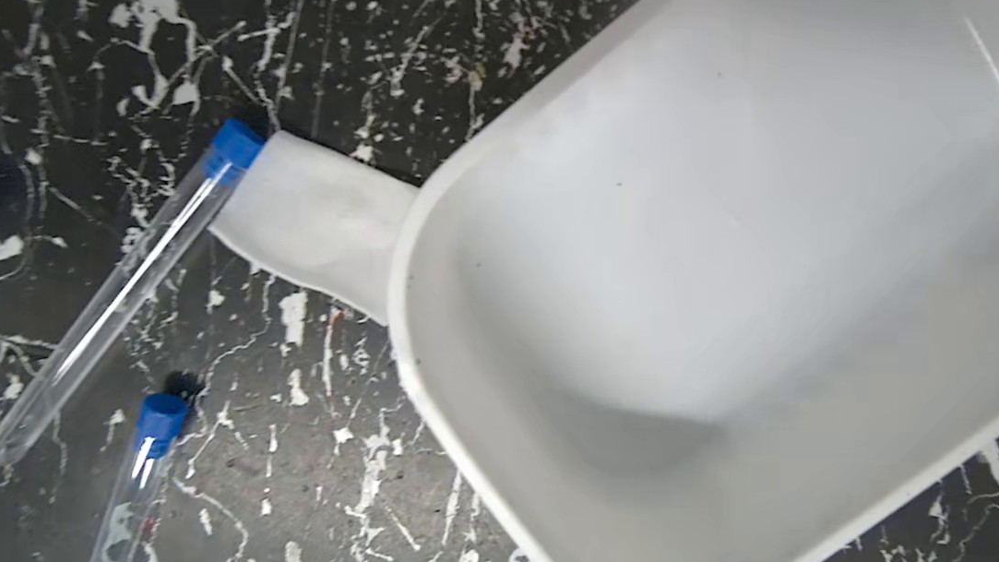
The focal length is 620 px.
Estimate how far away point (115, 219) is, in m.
0.240
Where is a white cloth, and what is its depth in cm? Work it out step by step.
Location: (314, 214)
Edge pixels: (295, 282), (352, 159)
Size in the image = √((352 − 295)² + (282 − 159)²) = 136 px
Real size ≈ 4.9 cm
Distance from the camera = focal length × real size ÷ size in the image = 620 × 4.9 ÷ 136 = 22.3 cm
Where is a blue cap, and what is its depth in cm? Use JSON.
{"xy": [166, 411], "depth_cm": 24.0}
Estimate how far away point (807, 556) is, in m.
0.197
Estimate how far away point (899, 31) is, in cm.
23.8
